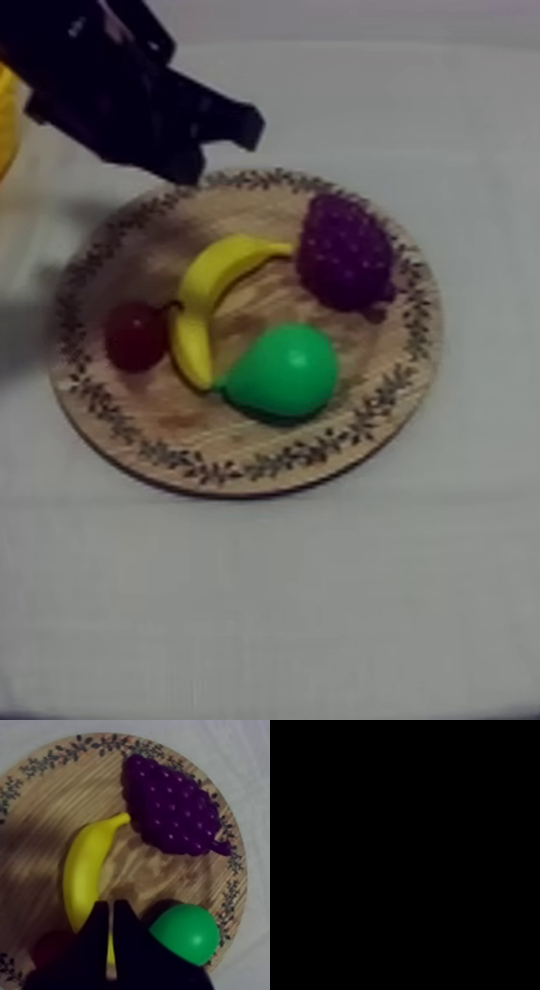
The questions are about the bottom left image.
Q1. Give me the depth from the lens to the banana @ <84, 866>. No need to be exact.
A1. 26 centimeters

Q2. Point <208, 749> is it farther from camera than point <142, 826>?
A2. yes

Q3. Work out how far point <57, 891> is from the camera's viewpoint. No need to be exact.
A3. 28 centimeters

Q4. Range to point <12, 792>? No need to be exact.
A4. 26 centimeters

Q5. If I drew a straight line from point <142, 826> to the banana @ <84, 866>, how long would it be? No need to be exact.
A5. 7 centimeters

